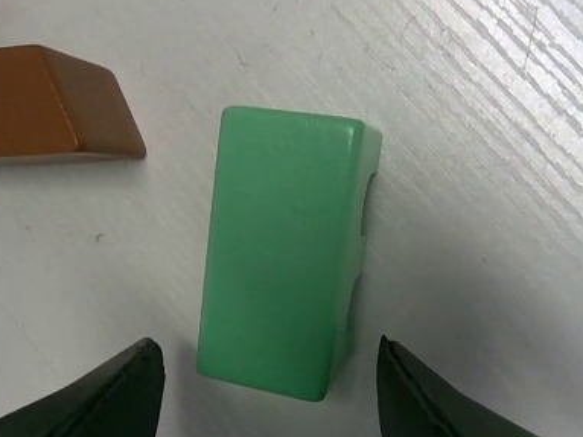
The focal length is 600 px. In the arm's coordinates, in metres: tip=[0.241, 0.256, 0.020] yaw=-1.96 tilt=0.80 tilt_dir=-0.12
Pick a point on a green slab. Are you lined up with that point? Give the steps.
Green slab: at (285, 255)
Going straight down, the gripper lands at: (268, 354)
Offset right in the image ≈ 0.010 m
Offset up in the image ≈ 0.026 m
Image right, in the arm's axes = (cos(yaw), sin(yaw)) = (cos(-1.96), sin(-1.96)) = (-0.379, -0.925)
Image up, in the arm's axes = (-sin(yaw), cos(yaw)) = (0.925, -0.379)
Move = offset right * image right + offset up * image up = 0.010 * (-0.379, -0.925) + 0.026 * (0.925, -0.379) = (0.020, -0.019) m
New position = tip + move = (0.241, 0.256) + (0.020, -0.019) = (0.261, 0.237) m
Length of the move = sqrt(0.020^2 + (-0.019)^2) = 0.028 m
Lined up (within 0.02 m)? 0.028 >= 0.02, so no
